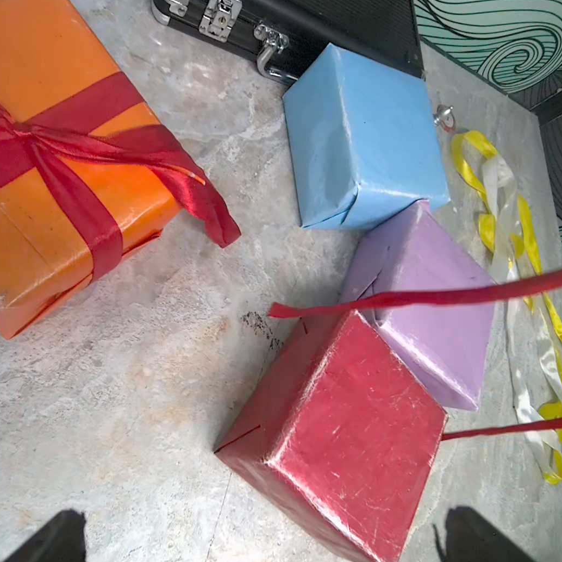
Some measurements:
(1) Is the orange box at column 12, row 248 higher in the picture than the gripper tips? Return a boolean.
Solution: True.
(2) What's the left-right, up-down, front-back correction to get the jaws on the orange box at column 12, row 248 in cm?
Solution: Should be 12.0 cm left, 3.5 cm up and 10.6 cm forward.
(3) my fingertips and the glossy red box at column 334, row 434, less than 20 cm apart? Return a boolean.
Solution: True
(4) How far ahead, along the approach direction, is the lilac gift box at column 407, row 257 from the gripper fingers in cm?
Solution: 24.3 cm from the fingertips.
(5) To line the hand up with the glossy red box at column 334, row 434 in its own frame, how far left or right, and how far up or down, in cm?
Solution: The alignment correction needed for the glossy red box at column 334, row 434 in the gripper frame is 4.8 cm right and 9.5 cm down.
